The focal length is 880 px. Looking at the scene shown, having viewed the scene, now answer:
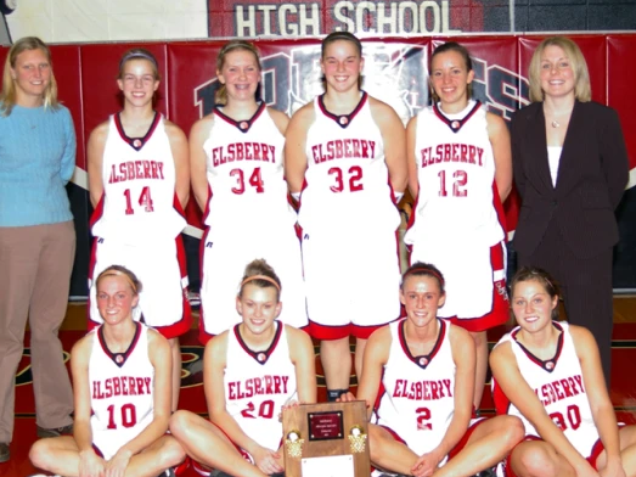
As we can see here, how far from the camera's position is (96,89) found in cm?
663

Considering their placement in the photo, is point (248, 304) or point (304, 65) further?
point (304, 65)

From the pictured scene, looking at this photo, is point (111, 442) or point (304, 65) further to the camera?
point (304, 65)

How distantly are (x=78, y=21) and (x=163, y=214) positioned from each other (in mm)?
3755

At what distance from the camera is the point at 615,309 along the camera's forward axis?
6.46 m

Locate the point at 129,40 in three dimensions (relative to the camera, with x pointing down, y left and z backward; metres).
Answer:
(-1.53, 1.46, -6.76)

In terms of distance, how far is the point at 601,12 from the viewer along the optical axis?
690cm

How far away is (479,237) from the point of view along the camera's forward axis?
3.84 m

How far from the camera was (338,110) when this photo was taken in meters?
3.88

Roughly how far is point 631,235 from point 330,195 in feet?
12.1

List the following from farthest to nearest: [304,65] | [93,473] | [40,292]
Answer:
[304,65] → [40,292] → [93,473]

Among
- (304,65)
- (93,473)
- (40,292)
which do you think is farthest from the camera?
(304,65)

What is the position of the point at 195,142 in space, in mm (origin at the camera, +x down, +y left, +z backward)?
(-425, 547, -3907)

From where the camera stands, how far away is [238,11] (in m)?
6.96

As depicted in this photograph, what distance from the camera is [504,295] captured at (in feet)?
13.1

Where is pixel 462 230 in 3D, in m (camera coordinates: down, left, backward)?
(-0.03, -0.63, -3.82)

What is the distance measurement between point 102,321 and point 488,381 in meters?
2.38

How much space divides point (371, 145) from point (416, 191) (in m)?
0.34

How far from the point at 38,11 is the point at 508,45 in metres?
3.72

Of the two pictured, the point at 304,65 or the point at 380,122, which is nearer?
the point at 380,122

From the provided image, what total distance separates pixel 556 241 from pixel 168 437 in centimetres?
176

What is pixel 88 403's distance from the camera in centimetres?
352

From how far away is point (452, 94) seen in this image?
3822mm
